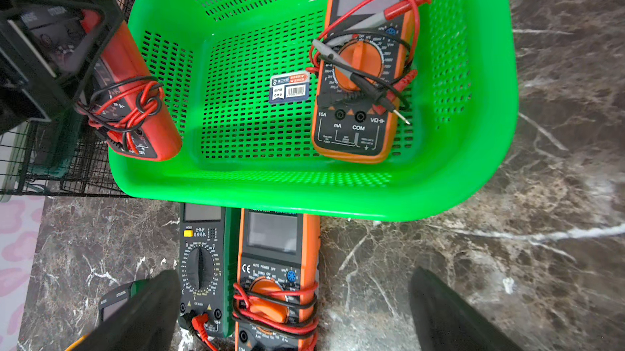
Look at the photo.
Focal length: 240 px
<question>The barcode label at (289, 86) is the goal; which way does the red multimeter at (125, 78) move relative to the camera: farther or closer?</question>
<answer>Farther.</answer>
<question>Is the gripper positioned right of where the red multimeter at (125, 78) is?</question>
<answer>Yes.</answer>
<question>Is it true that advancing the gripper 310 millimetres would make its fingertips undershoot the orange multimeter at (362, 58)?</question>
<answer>No.</answer>
